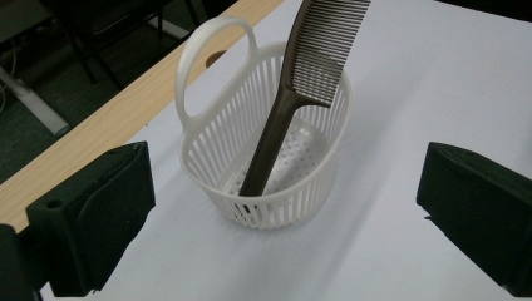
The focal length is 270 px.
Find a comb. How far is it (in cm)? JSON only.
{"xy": [328, 21], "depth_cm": 19.6}
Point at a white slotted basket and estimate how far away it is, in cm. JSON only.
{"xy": [222, 131], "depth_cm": 22.2}
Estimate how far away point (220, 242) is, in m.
0.233
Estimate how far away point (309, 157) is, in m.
0.268
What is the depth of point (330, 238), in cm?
22.9
